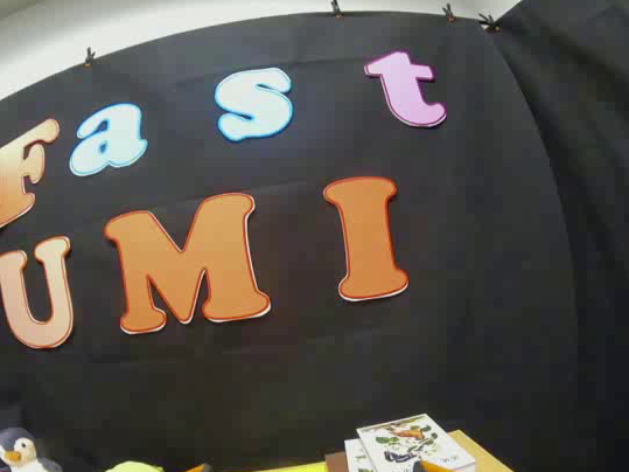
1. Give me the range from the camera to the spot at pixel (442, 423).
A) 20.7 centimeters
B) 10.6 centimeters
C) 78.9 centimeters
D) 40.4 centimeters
C
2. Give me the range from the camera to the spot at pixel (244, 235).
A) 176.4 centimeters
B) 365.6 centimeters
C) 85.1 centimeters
C
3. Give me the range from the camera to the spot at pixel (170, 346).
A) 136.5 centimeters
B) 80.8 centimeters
B
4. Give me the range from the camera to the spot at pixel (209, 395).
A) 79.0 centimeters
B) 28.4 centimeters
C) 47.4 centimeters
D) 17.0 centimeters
A
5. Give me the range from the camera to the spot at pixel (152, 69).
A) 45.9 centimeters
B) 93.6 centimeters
B
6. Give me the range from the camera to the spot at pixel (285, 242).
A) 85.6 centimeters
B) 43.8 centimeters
A
